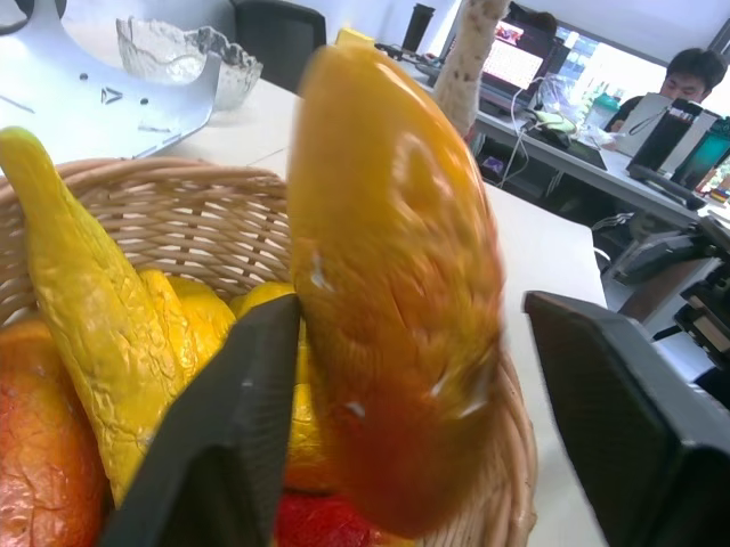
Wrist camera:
* **closest to lens, the spot at (478, 431) or the spot at (173, 121):** the spot at (478, 431)
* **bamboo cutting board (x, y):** can't see any bamboo cutting board
